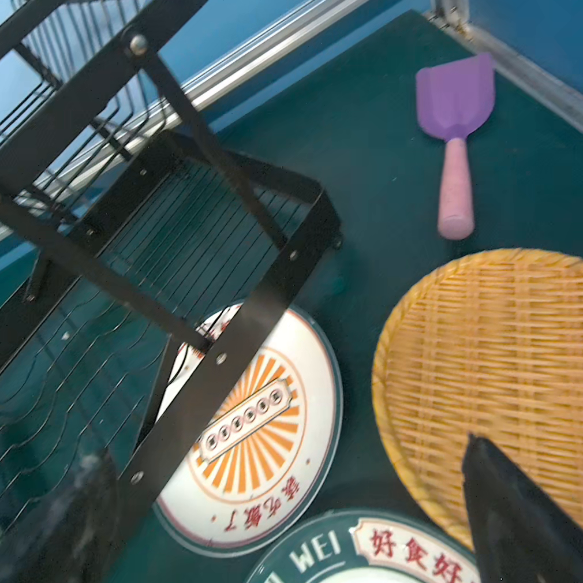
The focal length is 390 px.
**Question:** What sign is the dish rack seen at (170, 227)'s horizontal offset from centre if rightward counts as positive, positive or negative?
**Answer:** Negative

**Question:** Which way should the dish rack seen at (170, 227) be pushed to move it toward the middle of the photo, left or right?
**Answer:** Right

